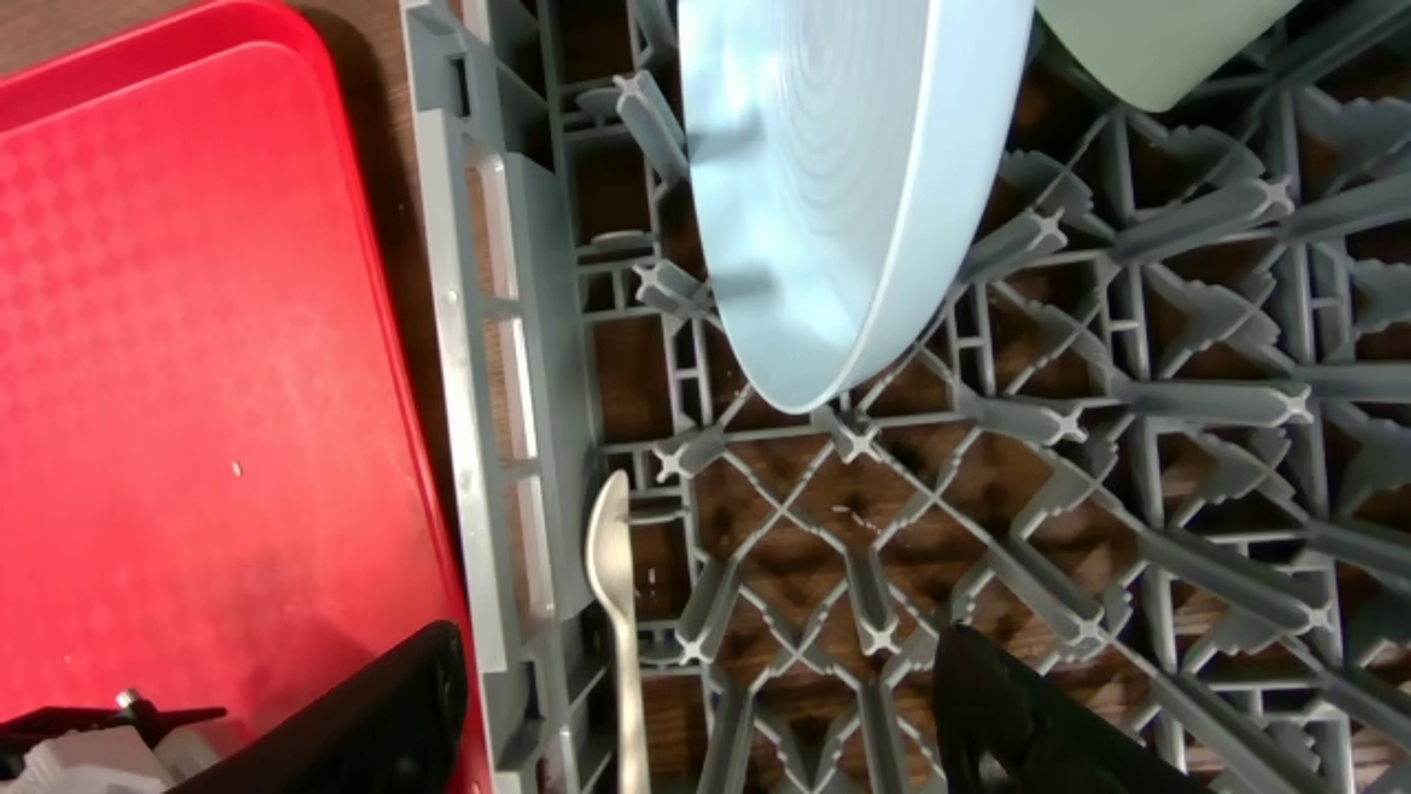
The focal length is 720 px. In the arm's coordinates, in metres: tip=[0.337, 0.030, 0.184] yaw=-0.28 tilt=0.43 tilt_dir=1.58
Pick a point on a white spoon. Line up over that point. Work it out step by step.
White spoon: pixel (609, 532)
Going straight down, the gripper lands at: (761, 483)
Gap right in the picture ≈ -0.055 m
Gap up in the picture ≈ -0.019 m
Picture right, in the arm's axes = (cos(yaw), sin(yaw)) = (cos(-0.28), sin(-0.28)) = (0.961, -0.276)
Picture up, in the arm's axes = (-sin(yaw), cos(yaw)) = (0.276, 0.961)
Move = gap right × picture right + gap up × picture up = -0.055 × (0.961, -0.276) + (-0.019) × (0.276, 0.961) = (-0.058, -0.003) m
Goal = tip + move = (0.337, 0.030) + (-0.058, -0.003) = (0.279, 0.027) m
Length of the move = √((-0.058)² + (-0.003)²) = 0.058 m
Lined up already (within 0.02 m)? 0.058 ≥ 0.02, so no
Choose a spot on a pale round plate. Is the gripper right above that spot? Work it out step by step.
Pale round plate: pixel (849, 91)
Going straight down, the gripper lands at: (761, 483)
Gap right in the picture ≈ 0.026 m
Gap up in the picture ≈ 0.111 m
Picture right, in the arm's axes = (cos(yaw), sin(yaw)) = (cos(-0.28), sin(-0.28)) = (0.961, -0.276)
Picture up, in the arm's axes = (-sin(yaw), cos(yaw)) = (0.276, 0.961)
Move = gap right × picture right + gap up × picture up = 0.026 × (0.961, -0.276) + 0.111 × (0.276, 0.961) = (0.056, 0.099) m
Goal = tip + move = (0.337, 0.030) + (0.056, 0.099) = (0.393, 0.129) m
Length of the move = √(0.056² + 0.099²) = 0.114 m
Lined up (within 0.02 m)? 0.114 ≥ 0.02, so no
